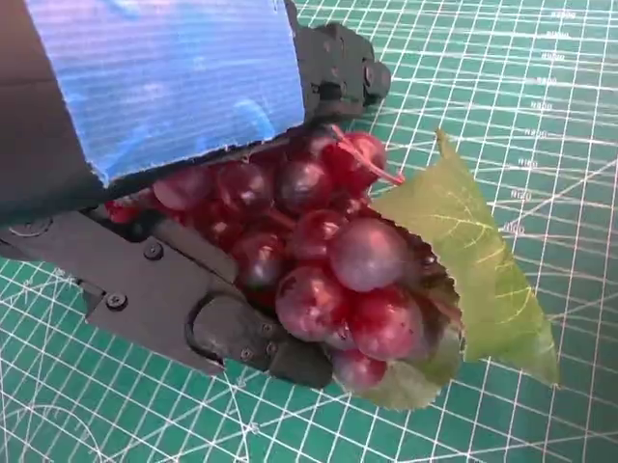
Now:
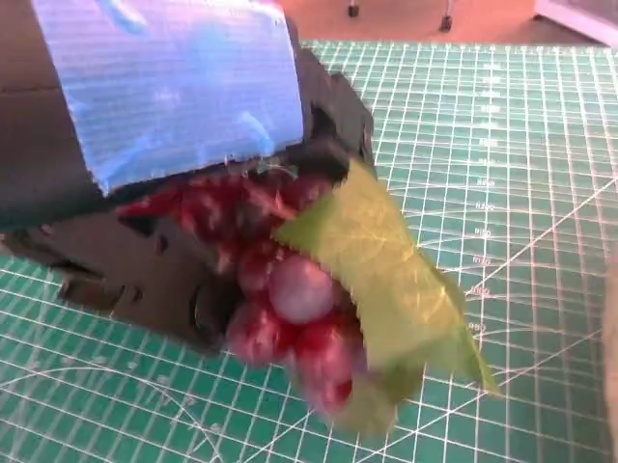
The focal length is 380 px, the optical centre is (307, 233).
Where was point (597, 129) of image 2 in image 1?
out of view
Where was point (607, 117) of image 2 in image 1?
out of view
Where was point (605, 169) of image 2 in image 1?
out of view
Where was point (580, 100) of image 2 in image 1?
out of view
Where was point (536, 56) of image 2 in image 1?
out of view
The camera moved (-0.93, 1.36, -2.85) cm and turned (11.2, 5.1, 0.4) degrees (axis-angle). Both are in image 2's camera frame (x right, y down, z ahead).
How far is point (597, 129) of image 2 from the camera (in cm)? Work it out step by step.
Match in image 1: out of view, so can't triangulate
Estimated depth ≈ 20.6 cm
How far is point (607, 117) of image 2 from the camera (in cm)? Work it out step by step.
Match in image 1: out of view, so can't triangulate
Estimated depth ≈ 21.0 cm
